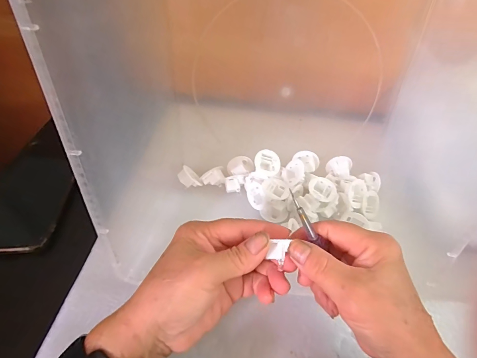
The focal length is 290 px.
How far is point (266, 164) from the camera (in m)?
0.348
